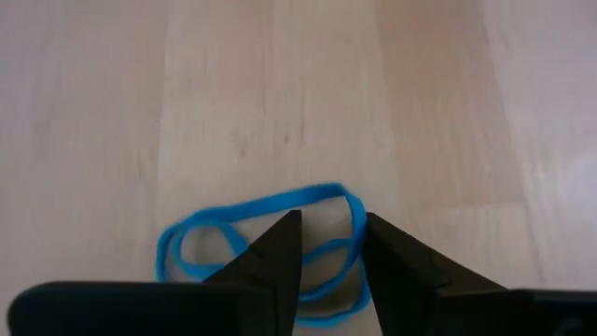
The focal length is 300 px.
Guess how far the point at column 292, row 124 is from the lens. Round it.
~13 cm.

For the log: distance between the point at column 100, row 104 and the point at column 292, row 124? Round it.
~8 cm.

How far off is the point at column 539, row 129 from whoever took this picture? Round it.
~13 cm.

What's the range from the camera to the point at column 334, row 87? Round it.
~13 cm.

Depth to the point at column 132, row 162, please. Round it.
~12 cm.

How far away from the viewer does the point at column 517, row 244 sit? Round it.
~11 cm.

